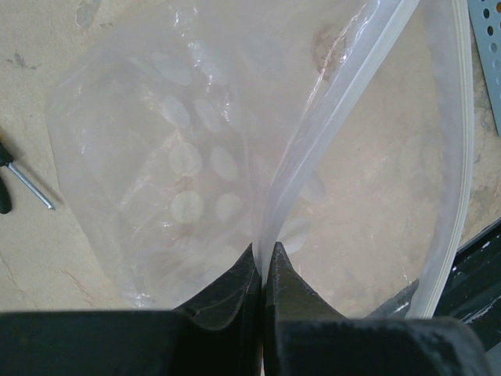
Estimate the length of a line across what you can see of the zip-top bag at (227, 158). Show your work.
Physical size: about 38.3 cm
Opposite edges: (55, 158), (471, 158)
Size in the image = 471 - 55 = 416 px
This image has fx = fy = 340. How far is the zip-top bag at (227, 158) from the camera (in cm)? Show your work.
Distance from the camera = focal length * physical size / size in the image = 340 * 38.3 / 416 = 31.3 cm
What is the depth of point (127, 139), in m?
0.286
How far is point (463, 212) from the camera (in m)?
0.349
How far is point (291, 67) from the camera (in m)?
0.297
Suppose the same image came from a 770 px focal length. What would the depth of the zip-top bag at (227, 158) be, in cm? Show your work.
Distance from the camera = focal length * physical size / size in the image = 770 * 38.3 / 416 = 70.9 cm
